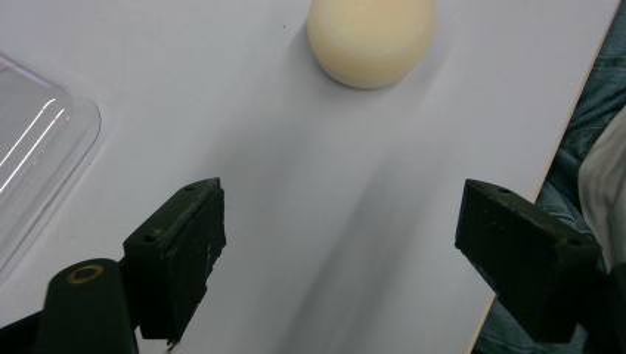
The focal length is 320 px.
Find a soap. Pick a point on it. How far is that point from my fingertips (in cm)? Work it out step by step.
Where the fingertips would meet: pixel (340, 198), depth ~ 11.4 cm
Soap: pixel (369, 39), depth ~ 15.9 cm
Ahead = object depth - fingertip depth = 15.9 - 11.4 = 4.5 cm
Right of the fingertips ~ 1.9 cm
Down from the fingertips ~ -7.6 cm
Straight-line distance = sqrt(ahead**2 + right**2 + down**2) = sqrt(4.5**2 + 1.9**2 + (-7.6)**2) = 9.0 cm
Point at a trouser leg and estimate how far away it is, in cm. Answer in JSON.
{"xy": [583, 124], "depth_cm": 30.1}
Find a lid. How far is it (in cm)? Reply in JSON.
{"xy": [36, 157], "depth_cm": 20.0}
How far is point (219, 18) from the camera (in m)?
0.21
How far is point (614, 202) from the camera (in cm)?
24.8
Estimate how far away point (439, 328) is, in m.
0.16
